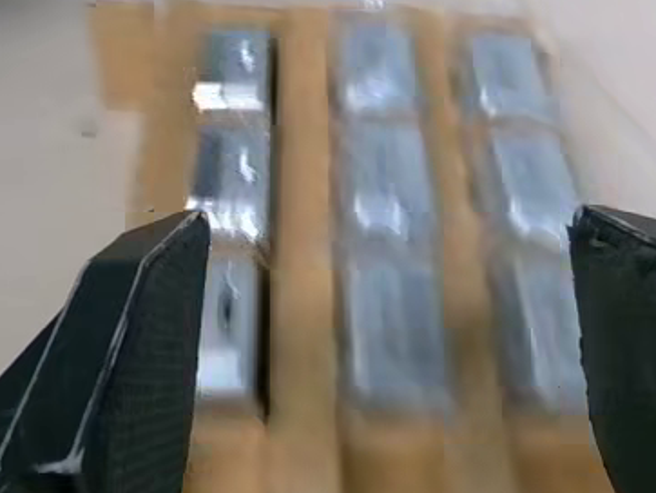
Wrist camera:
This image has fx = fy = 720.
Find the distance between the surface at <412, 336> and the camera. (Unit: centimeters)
about 16 cm

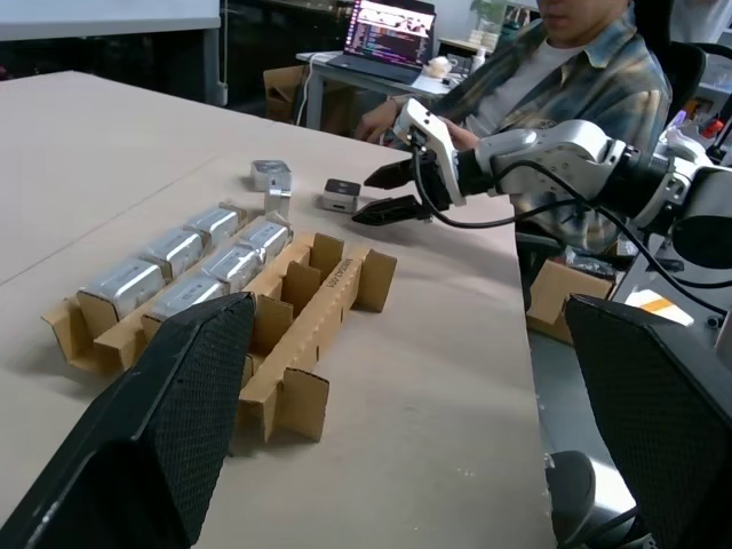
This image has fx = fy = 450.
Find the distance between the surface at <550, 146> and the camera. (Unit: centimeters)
about 40 cm

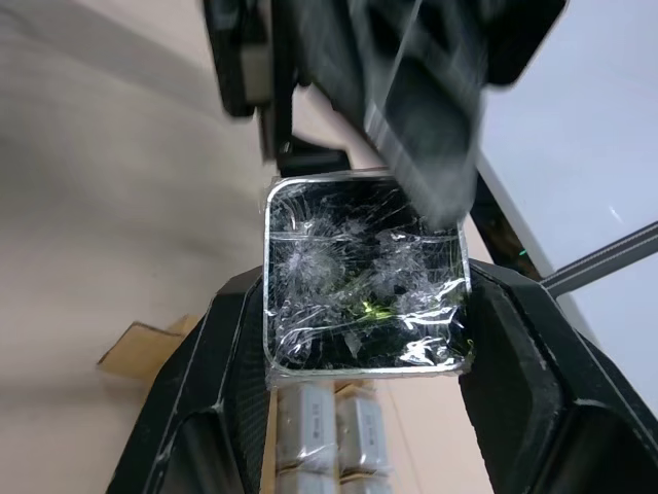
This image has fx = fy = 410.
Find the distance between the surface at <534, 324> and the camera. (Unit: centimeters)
about 7 cm

